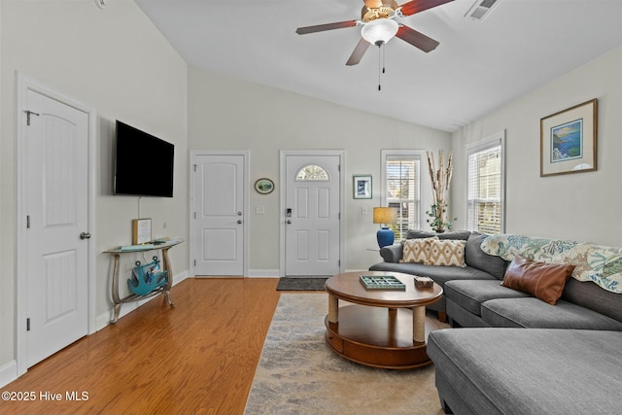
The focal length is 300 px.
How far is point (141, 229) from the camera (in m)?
3.441
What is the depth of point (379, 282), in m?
2.514
